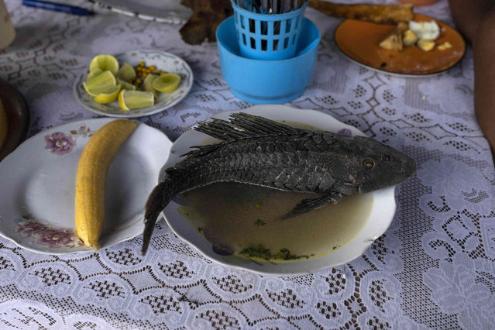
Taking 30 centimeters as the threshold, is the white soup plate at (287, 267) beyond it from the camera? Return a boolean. true
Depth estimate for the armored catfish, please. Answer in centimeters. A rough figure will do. Measured from the camera, the armored catfish is 49 centimeters away.
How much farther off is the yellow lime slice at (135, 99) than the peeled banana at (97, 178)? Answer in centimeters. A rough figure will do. Relative to the peeled banana at (97, 178), the yellow lime slice at (135, 99) is further back by 9 centimeters.
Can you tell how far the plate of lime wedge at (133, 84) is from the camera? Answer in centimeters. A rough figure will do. The plate of lime wedge at (133, 84) appears at a camera distance of 65 centimeters.
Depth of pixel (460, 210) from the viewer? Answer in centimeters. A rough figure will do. Pixel (460, 210) has a depth from the camera of 51 centimeters.
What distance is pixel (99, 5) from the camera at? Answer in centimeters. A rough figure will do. Looking through the camera, pixel (99, 5) is about 81 centimeters away.
